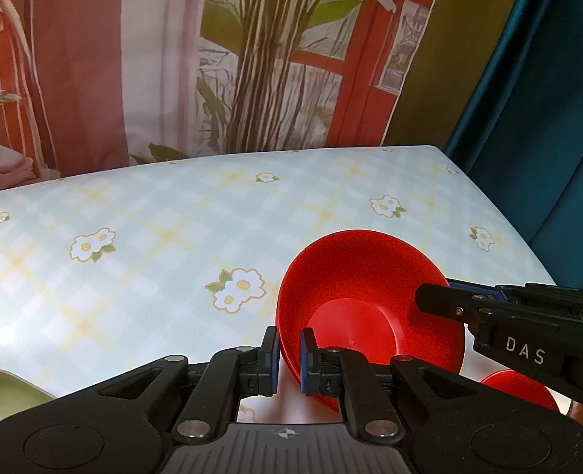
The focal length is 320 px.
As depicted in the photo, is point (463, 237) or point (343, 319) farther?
point (463, 237)

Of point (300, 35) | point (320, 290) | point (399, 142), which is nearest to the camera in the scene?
point (320, 290)

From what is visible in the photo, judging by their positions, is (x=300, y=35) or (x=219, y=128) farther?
(x=219, y=128)

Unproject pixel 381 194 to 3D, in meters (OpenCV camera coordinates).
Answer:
(0.100, -0.048, 0.349)

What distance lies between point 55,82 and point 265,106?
0.26 metres

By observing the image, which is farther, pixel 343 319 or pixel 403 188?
pixel 403 188

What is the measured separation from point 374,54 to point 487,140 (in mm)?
283

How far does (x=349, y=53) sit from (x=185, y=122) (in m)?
0.22

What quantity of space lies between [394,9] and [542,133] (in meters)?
0.26

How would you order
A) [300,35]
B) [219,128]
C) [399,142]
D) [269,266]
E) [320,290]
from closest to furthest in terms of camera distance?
[320,290] < [269,266] < [300,35] < [219,128] < [399,142]

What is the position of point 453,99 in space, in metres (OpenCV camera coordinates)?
(0.295, -0.254, 0.494)

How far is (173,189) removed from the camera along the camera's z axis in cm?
29.1

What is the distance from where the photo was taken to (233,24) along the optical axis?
0.936ft

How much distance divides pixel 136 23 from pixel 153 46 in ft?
0.12

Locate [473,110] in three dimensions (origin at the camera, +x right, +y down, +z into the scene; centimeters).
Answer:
(35.7, -25.3, 52.5)

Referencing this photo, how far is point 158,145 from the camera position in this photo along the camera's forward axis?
14.66 inches

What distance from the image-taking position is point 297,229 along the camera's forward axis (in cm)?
28.3

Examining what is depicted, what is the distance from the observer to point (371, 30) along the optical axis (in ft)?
1.07

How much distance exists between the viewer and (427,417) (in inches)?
2.31

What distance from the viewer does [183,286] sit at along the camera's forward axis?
0.721 feet

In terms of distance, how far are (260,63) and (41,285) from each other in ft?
1.04

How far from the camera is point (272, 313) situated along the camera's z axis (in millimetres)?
220

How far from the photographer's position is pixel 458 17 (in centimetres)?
34.6
